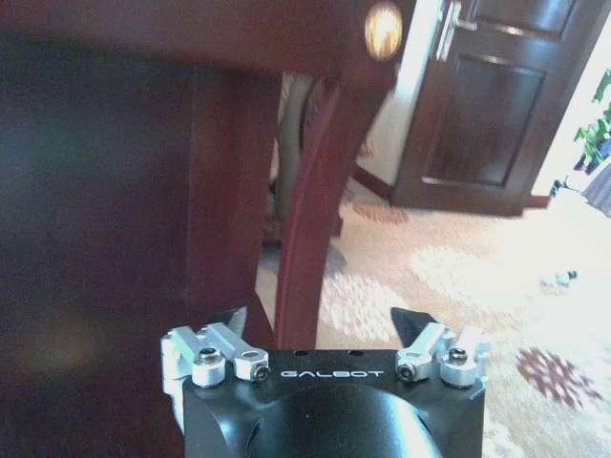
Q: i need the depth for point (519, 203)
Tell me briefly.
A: Somewhere near 2.23 m.
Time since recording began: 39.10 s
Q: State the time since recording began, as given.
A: 39.10 s
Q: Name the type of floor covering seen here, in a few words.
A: Patterned carpet
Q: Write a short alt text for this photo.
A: Robot gripper beside dark wooden furniture indoors
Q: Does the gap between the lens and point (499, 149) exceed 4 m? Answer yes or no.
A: no
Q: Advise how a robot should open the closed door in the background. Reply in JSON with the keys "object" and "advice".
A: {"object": "door", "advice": "Grip the handle, turn it gently, then move the door slowly without forcing it."}
